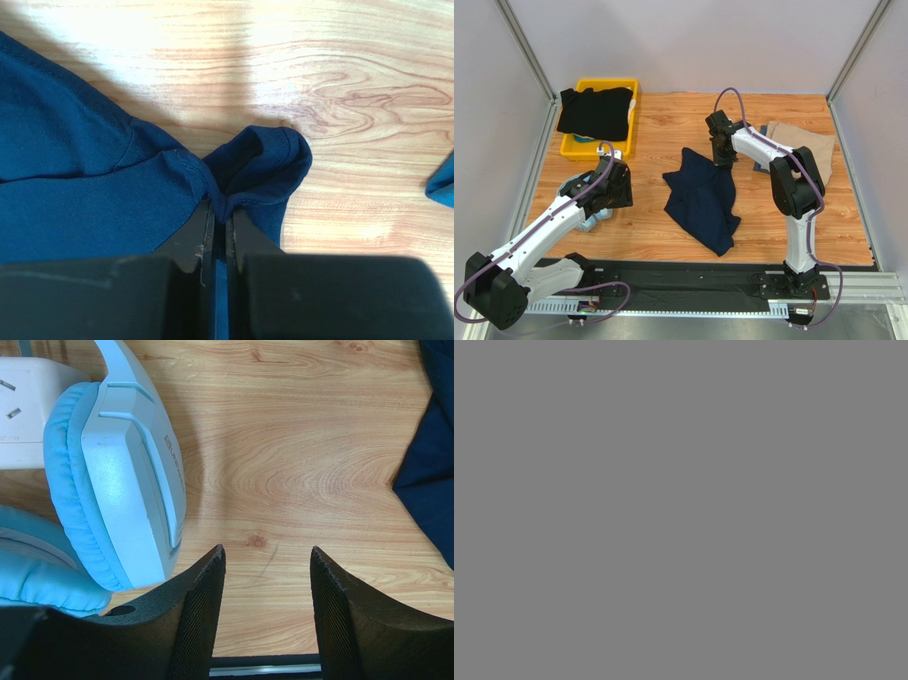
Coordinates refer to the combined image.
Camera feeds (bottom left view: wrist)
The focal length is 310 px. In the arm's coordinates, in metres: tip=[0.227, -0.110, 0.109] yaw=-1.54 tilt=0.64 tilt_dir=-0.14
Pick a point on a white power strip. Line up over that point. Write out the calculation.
White power strip: pixel (4, 418)
Going straight down, the gripper lands at: (252, 505)
Error right in the image ≈ -0.135 m
Error up in the image ≈ 0.063 m
Image right, in the arm's axes = (cos(yaw), sin(yaw)) = (cos(-1.54), sin(-1.54)) = (0.031, -1.000)
Image up, in the arm's axes = (-sin(yaw), cos(yaw)) = (1.000, 0.031)
Move = error right × image right + error up × image up = -0.135 × (0.031, -1.000) + 0.063 × (1.000, 0.031) = (0.059, 0.137) m
Target = tip + move = (0.227, -0.110) + (0.059, 0.137) = (0.286, 0.027) m
Length of the move = √(0.059² + 0.137²) = 0.149 m
Already lined up (within 0.02 m)? 0.149 ≥ 0.02, so no
